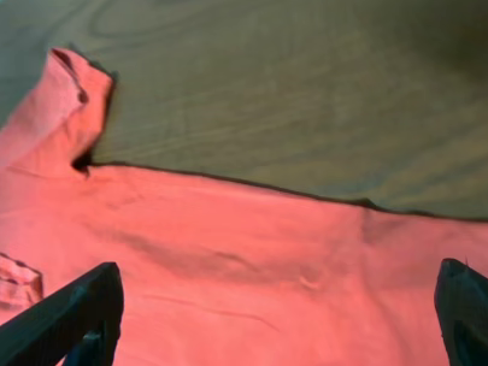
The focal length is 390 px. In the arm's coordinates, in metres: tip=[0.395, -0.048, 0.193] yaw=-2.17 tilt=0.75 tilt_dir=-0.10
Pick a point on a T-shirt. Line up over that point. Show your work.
T-shirt: at (277, 278)
Going straight down, the gripper lands at: (394, 255)
Gap right in the picture ~ -0.090 m
Gap up in the picture ~ -0.020 m
Picture right, in the arm's axes = (cos(yaw), sin(yaw)) = (cos(-2.17), sin(-2.17)) = (-0.564, -0.826)
Picture up, in the arm's axes = (-sin(yaw), cos(yaw)) = (0.826, -0.564)
Move = gap right * picture right + gap up * picture up = -0.090 * (-0.564, -0.826) + (-0.020) * (0.826, -0.564) = (0.034, 0.086) m
Target = tip + move = (0.395, -0.048) + (0.034, 0.086) = (0.429, 0.038) m
Length of the move = sqrt(0.034**2 + 0.086**2) = 0.092 m
Lined up before the move (within 0.02 m)? 0.092 >= 0.02, so no
